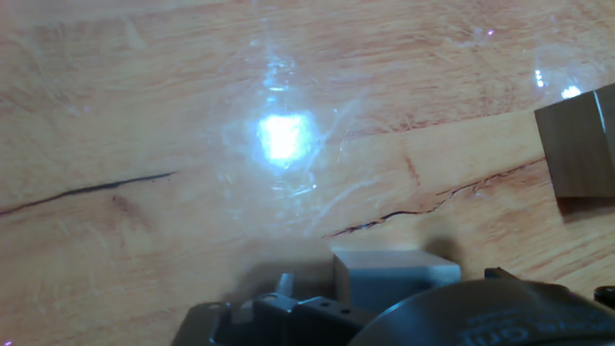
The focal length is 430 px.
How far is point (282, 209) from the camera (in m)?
0.28
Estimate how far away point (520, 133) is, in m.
0.29
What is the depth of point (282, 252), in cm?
27.5
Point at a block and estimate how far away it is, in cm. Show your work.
Pixel: (575, 121)
Opposite edges: (575, 97), (575, 196)
Size in the image = 196 − 97 = 99 px
Real size ≈ 6.2 cm
Distance = focal length × real size / size in the image = 430 × 6.2 / 99 = 26.9 cm
